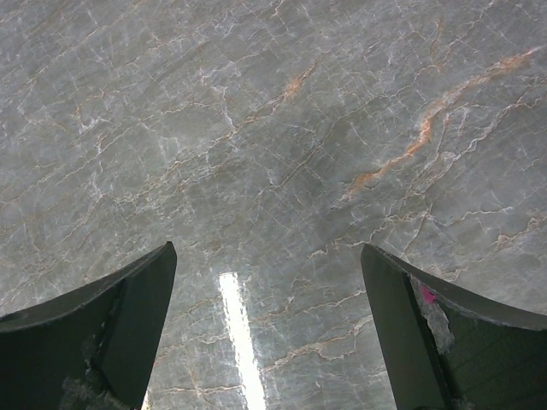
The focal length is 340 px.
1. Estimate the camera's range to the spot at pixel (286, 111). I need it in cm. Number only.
28.4
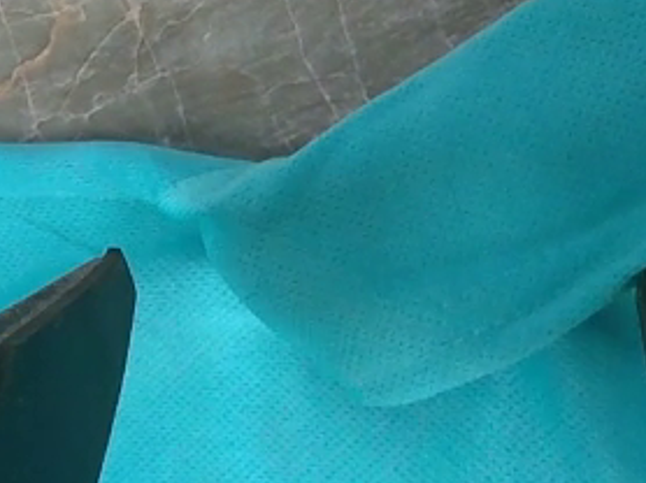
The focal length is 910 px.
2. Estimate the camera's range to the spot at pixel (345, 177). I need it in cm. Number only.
17.0
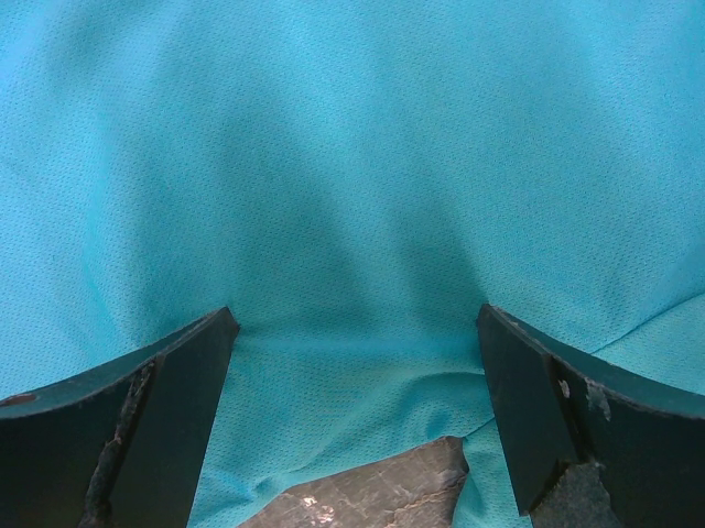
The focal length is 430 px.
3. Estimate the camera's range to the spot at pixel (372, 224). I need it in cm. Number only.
15.1
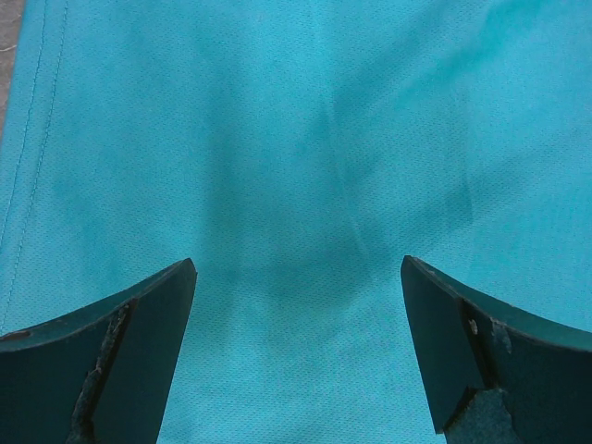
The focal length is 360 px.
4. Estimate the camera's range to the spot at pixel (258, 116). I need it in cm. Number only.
17.5
